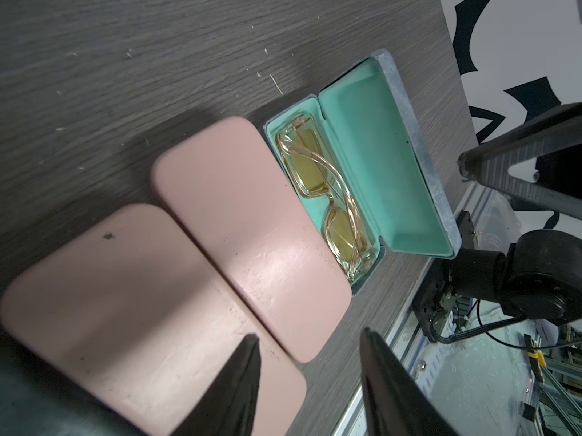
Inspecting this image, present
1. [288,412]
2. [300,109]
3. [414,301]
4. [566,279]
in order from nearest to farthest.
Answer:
[288,412] → [300,109] → [566,279] → [414,301]

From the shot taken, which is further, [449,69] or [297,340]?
[449,69]

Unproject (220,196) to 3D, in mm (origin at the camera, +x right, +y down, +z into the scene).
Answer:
(-39, -12, 140)

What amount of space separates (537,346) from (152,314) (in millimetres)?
848

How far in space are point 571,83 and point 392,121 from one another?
0.456 metres

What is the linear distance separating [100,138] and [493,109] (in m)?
0.615

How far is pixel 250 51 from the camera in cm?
18.5

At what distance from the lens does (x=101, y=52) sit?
13.7 centimetres

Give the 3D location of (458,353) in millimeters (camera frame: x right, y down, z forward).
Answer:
(257, 194, 363)

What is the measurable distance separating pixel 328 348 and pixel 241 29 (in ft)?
0.843

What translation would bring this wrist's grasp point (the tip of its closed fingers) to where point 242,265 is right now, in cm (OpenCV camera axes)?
(-3.4, -2.2, 5.0)

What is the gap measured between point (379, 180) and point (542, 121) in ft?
0.347

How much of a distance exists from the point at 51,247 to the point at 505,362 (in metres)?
0.714

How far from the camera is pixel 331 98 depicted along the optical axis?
19.2 centimetres

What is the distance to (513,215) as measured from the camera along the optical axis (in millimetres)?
521

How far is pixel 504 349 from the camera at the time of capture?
0.484 metres

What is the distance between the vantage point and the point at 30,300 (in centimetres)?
10.1

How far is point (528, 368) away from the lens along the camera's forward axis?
578mm

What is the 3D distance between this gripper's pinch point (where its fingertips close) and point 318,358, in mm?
141

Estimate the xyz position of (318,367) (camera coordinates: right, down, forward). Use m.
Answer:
(0.025, 0.122, 0.218)

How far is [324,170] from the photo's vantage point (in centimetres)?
20.8

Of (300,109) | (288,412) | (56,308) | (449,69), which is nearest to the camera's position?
(56,308)

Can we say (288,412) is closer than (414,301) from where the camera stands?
Yes

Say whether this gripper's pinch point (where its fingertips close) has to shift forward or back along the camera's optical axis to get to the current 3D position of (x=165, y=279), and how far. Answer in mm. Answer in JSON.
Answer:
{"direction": "forward", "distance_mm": 28}

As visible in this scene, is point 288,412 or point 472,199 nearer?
point 288,412

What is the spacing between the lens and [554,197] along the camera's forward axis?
0.118m

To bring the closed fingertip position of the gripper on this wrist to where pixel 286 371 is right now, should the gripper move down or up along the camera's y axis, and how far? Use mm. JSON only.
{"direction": "down", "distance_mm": 46}
